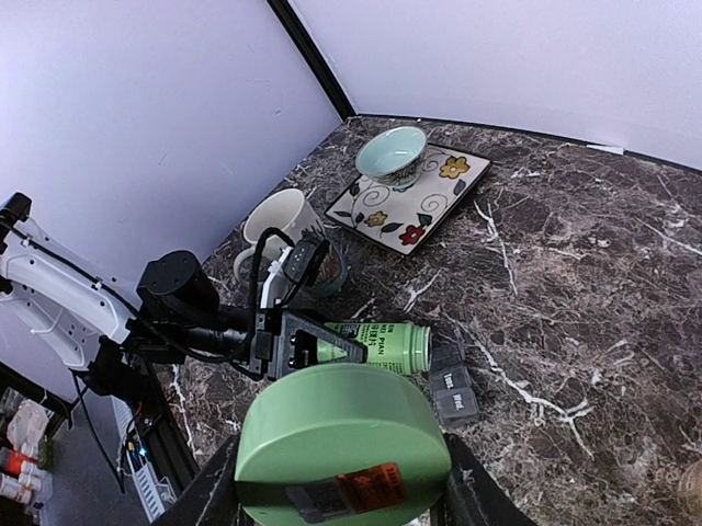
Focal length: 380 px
<question>Quick one: the dark grey plastic compartment strip at column 453, row 384 or the surface at column 316, row 81, which is farther out from the camera?</question>
<answer>surface at column 316, row 81</answer>
<question>Quick one: the surface at column 35, row 100 or the surface at column 247, row 92, which is farther out from the camera?</question>
<answer>surface at column 247, row 92</answer>
<question>Quick one: the surface at column 111, row 270 or the surface at column 486, row 460, which is farther out from the camera?</question>
<answer>surface at column 111, row 270</answer>
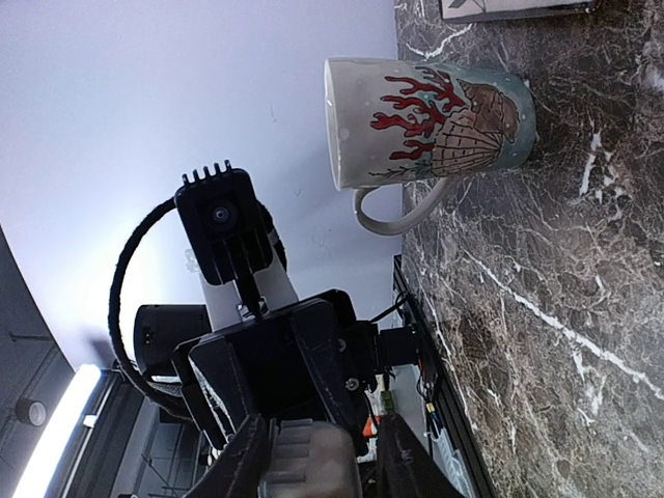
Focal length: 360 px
<question>Quick one: the surface at column 216, row 50 or the surface at column 549, row 346, which is farther out from the camera?</question>
<answer>surface at column 216, row 50</answer>
<question>Quick one: the white mug at column 432, row 123 or the surface at column 322, row 70, which is farther out from the camera?</question>
<answer>surface at column 322, row 70</answer>
<question>Quick one: the surface at column 292, row 193 or the surface at column 125, row 422, which is farther out from the camera?</question>
<answer>surface at column 125, row 422</answer>
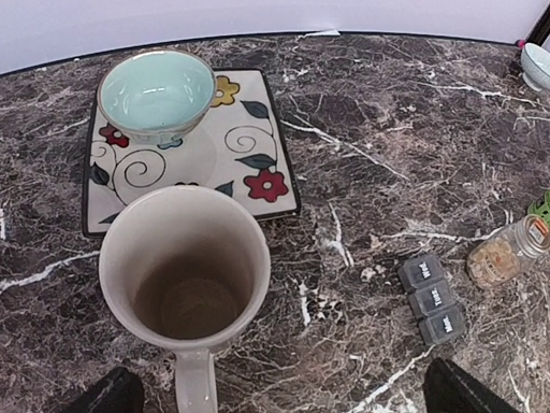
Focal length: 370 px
<question>Quick one: the pills at column 492, row 267 or the surface at column 77, row 111, which is farther out from the camera?</question>
<answer>surface at column 77, row 111</answer>
<question>Quick one: the surface at column 309, row 17 or the surface at column 128, row 119, which is farther out from the camera?</question>
<answer>surface at column 309, row 17</answer>
<question>Quick one: the surface at column 182, row 351 or the surface at column 448, row 394, which is farther out from the camera?</question>
<answer>surface at column 182, row 351</answer>
